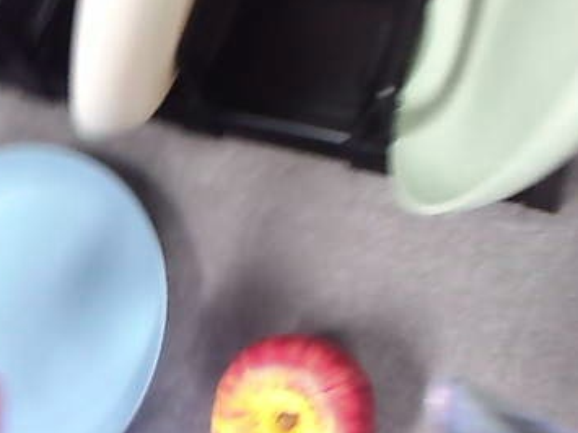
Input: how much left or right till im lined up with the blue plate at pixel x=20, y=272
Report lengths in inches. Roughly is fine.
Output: Left by 5in
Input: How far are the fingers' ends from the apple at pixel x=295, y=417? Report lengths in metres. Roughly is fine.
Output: Around 0.18m
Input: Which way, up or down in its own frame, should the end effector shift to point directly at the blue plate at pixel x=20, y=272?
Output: Down
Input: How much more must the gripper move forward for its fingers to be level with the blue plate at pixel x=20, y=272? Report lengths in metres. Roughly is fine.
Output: Around 0.28m
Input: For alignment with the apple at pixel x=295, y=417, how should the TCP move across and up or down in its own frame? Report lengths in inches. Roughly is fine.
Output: Right by 1in, down by 4in
